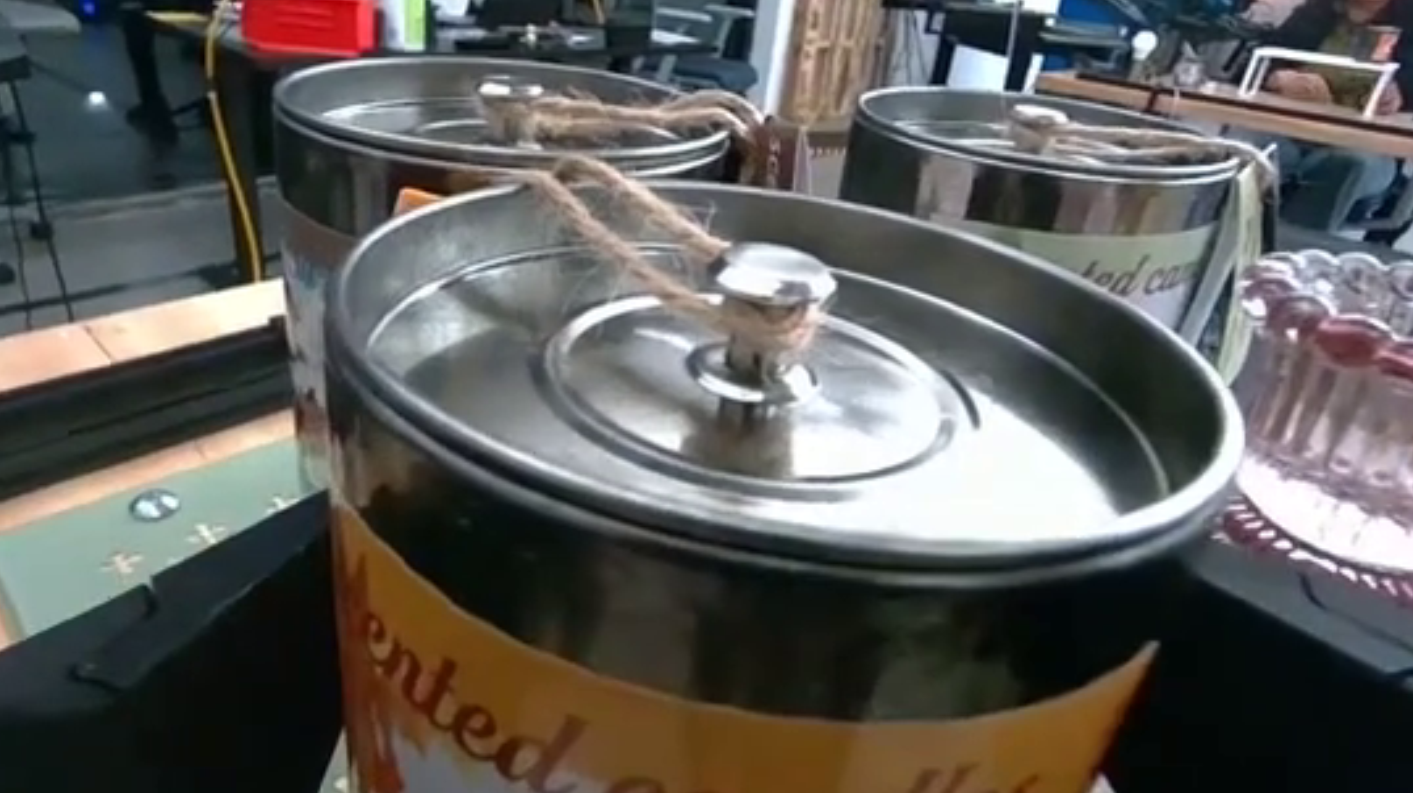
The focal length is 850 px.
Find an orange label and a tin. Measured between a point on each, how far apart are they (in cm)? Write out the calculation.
Orange label: pixel (500, 739), depth: about 6.0 cm
Tin: pixel (723, 597), depth: about 5.0 cm
Difference in the image plane: about 1.9 cm
Depth difference = 6.0 - 5.0 = 1.0 cm
Total distance = sqrt(difference in the image plane^2 + depth difference^2) = sqrt(1.9^2 + 1.0^2) = 2.1 cm
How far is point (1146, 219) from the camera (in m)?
0.15
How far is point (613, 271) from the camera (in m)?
0.09
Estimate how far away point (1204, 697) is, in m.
0.07
